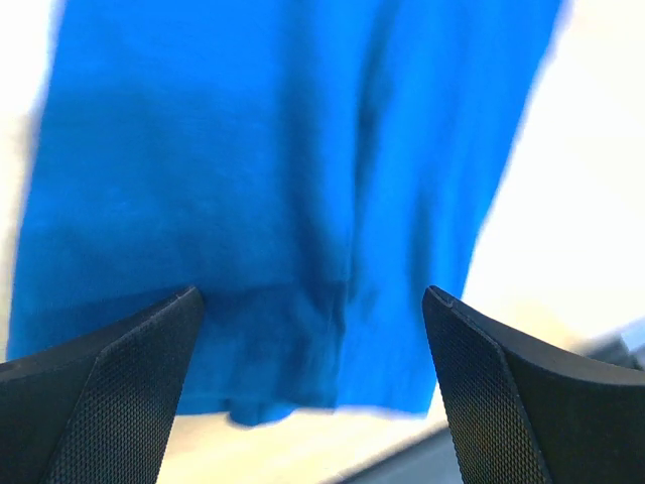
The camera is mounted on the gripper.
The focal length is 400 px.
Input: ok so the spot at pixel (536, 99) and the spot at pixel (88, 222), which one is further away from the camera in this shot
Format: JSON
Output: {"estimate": "spot at pixel (536, 99)"}
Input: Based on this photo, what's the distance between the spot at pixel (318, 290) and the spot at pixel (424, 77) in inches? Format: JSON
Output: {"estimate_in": 4.1}
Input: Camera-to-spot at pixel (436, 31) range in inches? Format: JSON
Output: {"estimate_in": 6.6}
